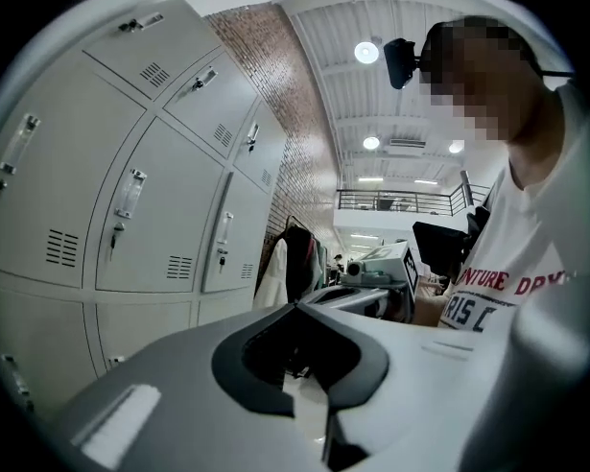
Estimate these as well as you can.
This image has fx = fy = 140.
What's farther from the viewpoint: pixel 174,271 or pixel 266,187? Pixel 266,187.
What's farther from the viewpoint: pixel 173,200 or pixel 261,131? Pixel 261,131.
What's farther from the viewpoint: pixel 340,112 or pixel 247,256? Pixel 340,112.
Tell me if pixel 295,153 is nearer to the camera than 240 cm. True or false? True.
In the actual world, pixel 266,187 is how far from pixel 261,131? Roughly 27.4 cm.
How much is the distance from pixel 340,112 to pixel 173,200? Roughly 524.6 cm.
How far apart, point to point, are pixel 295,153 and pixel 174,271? Roughly 199.6 cm.
